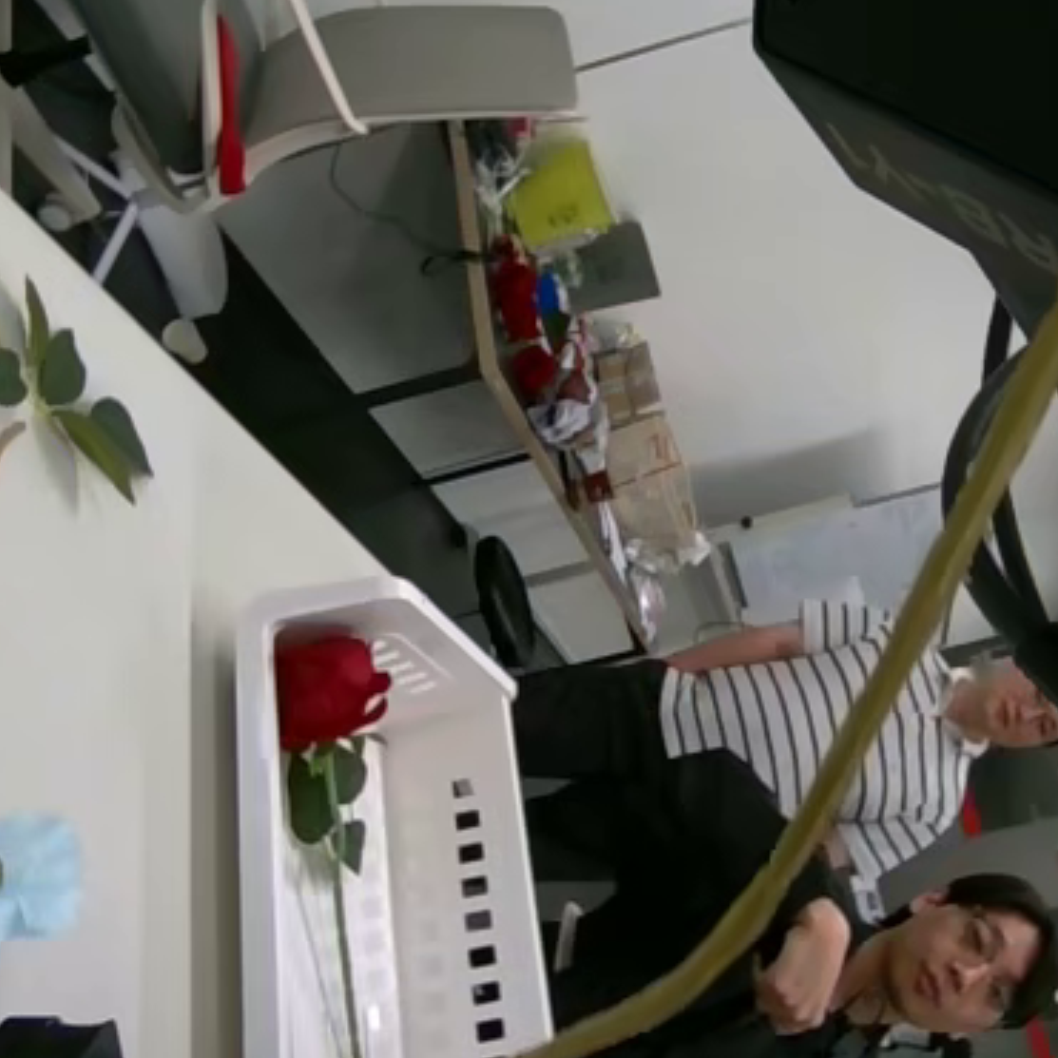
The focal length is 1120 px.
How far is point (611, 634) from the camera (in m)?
4.773
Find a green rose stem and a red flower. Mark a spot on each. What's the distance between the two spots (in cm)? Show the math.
Green rose stem: pixel (337, 836), depth ~ 71.6 cm
Red flower: pixel (317, 691), depth ~ 67.6 cm
Difference in the image plane ~ 10.1 cm
Depth difference = 71.6 - 67.6 = 4.0 cm
Total distance = sqrt(difference in the image plane**2 + depth difference**2) = sqrt(10.1**2 + 4.0**2) = 10.9 cm
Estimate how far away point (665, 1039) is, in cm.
139.2
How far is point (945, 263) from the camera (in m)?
3.223
